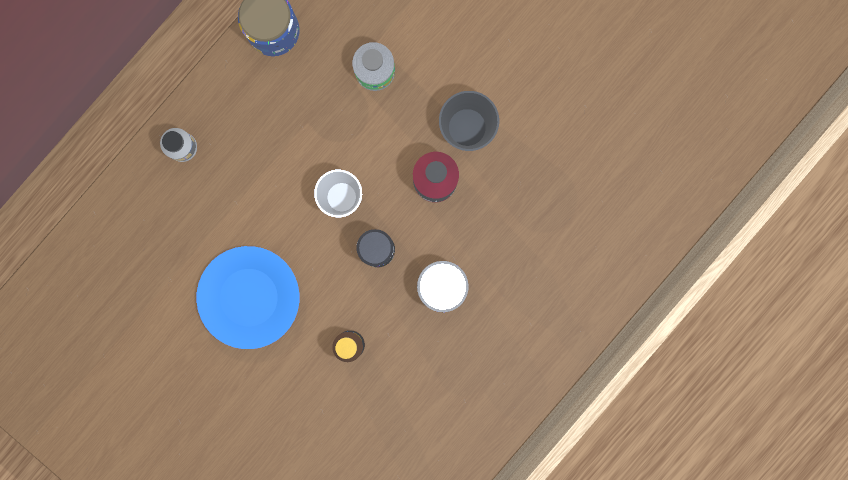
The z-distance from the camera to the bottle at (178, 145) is 7.6 ft.
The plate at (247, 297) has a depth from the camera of 7.9 ft.
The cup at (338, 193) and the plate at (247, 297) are 0.7 ft apart.
